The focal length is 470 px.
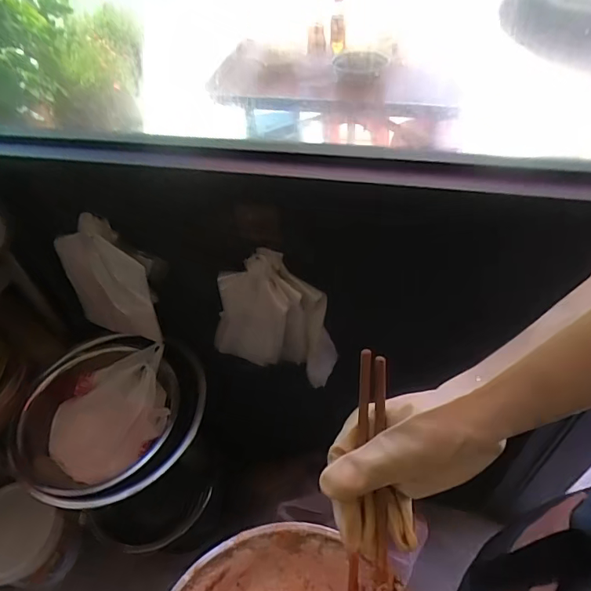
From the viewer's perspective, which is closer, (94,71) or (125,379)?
(125,379)

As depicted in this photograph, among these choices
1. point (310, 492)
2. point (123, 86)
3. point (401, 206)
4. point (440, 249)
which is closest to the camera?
point (401, 206)

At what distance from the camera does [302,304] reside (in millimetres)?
734

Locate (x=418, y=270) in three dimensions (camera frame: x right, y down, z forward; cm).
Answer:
(20.8, -4.2, 79.2)

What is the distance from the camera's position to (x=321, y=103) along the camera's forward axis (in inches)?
54.32

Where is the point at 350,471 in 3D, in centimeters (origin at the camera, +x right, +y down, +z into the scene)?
(3.8, 12.1, 32.2)

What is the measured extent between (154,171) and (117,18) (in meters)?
2.30

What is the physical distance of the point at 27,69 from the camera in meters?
1.64

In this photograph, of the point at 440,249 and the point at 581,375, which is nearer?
the point at 581,375

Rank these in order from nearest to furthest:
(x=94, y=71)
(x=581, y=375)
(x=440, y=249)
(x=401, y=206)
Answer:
(x=581, y=375), (x=401, y=206), (x=440, y=249), (x=94, y=71)

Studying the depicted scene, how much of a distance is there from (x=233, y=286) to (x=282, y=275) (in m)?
0.08

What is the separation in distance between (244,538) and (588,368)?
0.29m

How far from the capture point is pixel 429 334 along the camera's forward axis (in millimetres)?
907

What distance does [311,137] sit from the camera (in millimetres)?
2070

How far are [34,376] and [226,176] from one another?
724 millimetres

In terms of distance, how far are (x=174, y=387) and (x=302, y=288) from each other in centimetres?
35.5

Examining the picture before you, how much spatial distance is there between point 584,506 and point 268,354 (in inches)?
20.01

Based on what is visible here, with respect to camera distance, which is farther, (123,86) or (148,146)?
(123,86)

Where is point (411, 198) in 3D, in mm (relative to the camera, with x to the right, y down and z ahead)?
(143, -119, 573)

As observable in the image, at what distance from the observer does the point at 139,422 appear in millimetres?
876

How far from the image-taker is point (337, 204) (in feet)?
2.05

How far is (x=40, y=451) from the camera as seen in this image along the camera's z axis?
2.916 ft

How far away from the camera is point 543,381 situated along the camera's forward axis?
31.7 cm
